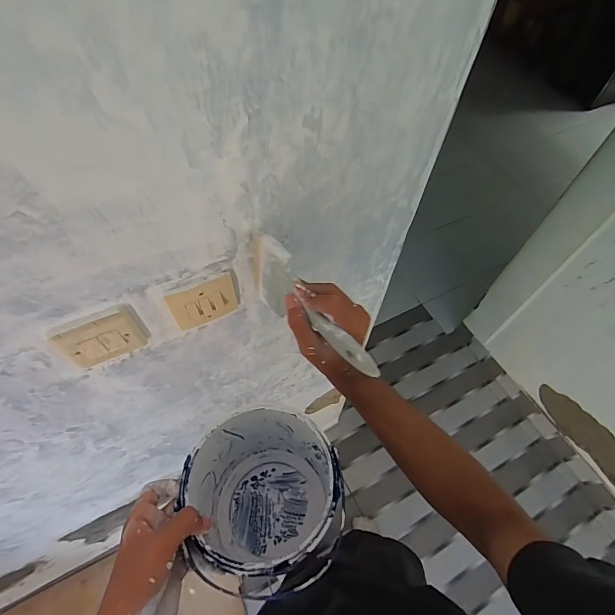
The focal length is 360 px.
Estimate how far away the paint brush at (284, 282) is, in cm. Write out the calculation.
Opposite edges: (258, 236), (372, 377)
Real size across the view: about 19.5 cm
Apparent size = sqrt((372 - 258)^2 + (377 - 236)^2) = 181 px
Distance from the camera = focal length * real size / apparent size = 360 * 19.5 / 181 = 38.8 cm
